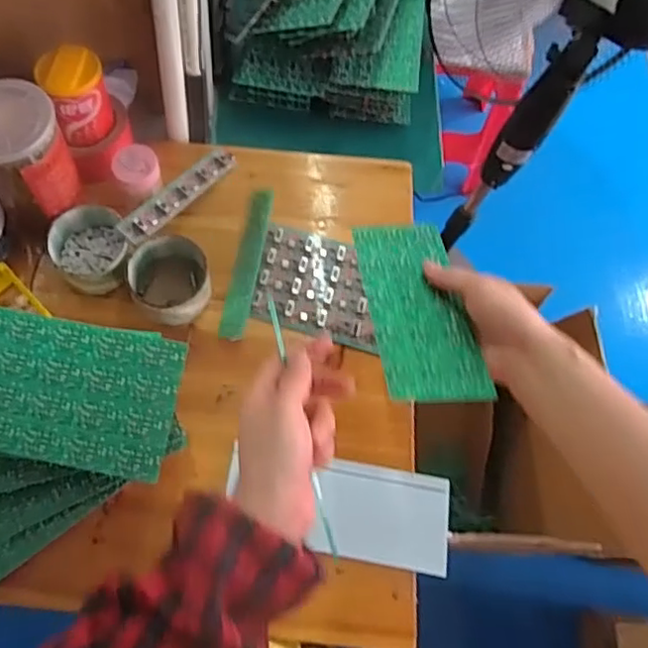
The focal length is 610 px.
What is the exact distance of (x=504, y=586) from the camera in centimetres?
143.7

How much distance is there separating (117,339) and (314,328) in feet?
0.75

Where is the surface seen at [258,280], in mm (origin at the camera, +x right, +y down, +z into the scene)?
(-71, -47, 629)

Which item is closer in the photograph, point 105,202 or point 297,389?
point 297,389

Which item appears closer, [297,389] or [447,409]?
[297,389]

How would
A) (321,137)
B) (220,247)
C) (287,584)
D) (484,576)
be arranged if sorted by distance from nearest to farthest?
(287,584) < (220,247) < (321,137) < (484,576)

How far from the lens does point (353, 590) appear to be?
56.3 cm

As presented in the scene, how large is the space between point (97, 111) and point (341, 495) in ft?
1.50

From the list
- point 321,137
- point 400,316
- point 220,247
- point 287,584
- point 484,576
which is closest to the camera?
point 287,584

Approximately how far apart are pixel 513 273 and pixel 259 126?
57.99 inches

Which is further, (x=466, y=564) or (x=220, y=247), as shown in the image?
(x=466, y=564)

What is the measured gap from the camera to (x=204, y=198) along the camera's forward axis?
668mm

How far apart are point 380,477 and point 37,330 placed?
0.34m

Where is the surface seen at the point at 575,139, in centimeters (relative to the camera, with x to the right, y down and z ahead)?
(74.7, -56.6, 189.9)

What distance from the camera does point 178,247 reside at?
2.102ft

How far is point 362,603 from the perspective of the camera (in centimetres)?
56.0

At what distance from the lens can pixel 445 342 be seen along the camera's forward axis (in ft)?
1.59

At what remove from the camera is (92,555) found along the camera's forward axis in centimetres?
53.5

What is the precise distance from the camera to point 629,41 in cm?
72.5

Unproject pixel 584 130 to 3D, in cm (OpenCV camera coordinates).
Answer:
(76.5, -58.7, 187.8)

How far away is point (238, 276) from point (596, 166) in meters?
1.58

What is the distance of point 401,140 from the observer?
0.77 m

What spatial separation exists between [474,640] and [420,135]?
1.19m
